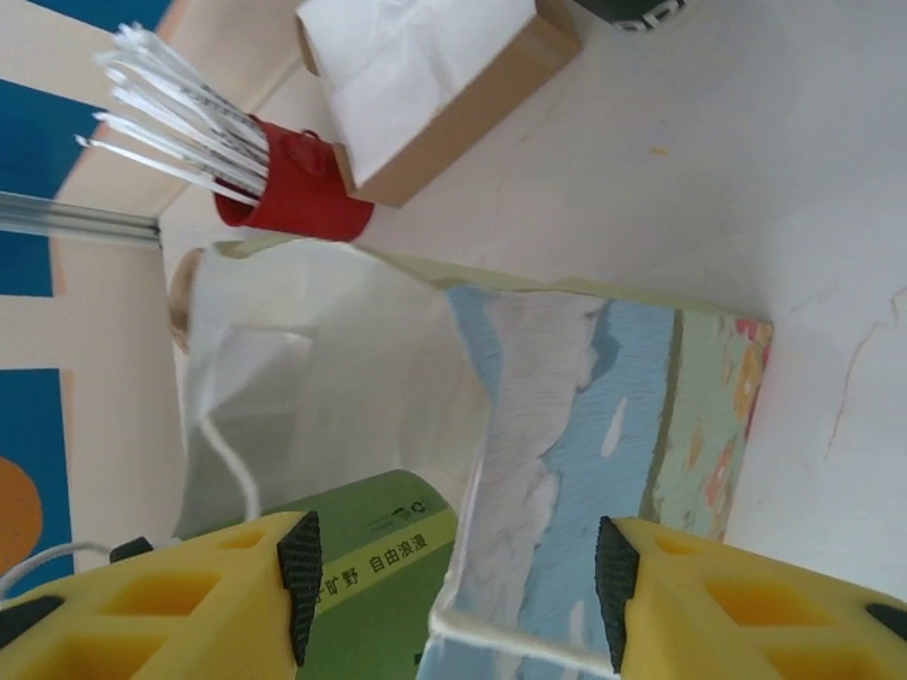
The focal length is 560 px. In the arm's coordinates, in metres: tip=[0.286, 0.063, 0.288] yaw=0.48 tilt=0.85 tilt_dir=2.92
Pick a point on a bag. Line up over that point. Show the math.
Bag: pixel (610, 397)
Where the gripper would land: (789, 418)
Offset right in the picture: about -0.015 m
Offset up in the picture: about 0.019 m
Picture right, in the arm's axes = (cos(yaw), sin(yaw)) = (cos(0.48), sin(0.48)) = (0.887, 0.462)
Picture up, in the arm's axes = (-sin(yaw), cos(yaw)) = (-0.462, 0.887)
Move = offset right * picture right + offset up * picture up = -0.015 * (0.887, 0.462) + 0.019 * (-0.462, 0.887) = (-0.022, 0.010) m
Goal = tip + move = (0.286, 0.063) + (-0.022, 0.010) = (0.264, 0.073) m
Length of the move = sqrt((-0.022)^2 + 0.010^2) = 0.024 m
Already lined up (within 0.02 m)? 0.024 >= 0.02, so no
